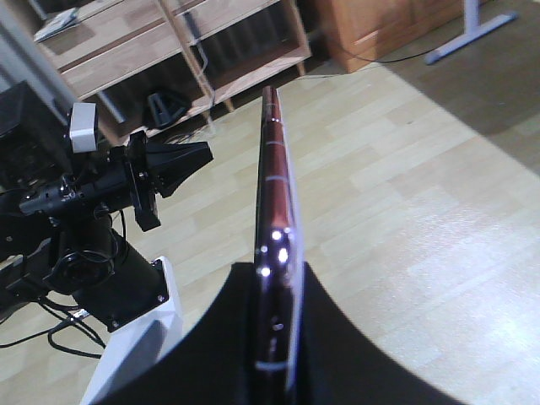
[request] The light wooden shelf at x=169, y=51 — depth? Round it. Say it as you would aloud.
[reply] Two hundred five centimetres
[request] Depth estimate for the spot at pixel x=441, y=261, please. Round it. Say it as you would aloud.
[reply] One hundred thirty-one centimetres
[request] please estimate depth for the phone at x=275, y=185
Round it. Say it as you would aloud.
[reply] Eleven centimetres
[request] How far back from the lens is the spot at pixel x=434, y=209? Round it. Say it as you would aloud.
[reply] One hundred forty-five centimetres
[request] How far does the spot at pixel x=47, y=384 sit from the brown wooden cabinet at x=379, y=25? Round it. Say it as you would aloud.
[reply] Two hundred thirteen centimetres
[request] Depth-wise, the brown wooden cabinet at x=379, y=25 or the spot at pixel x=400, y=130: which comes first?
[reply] The spot at pixel x=400, y=130
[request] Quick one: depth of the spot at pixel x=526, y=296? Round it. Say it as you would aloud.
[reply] One hundred fifteen centimetres
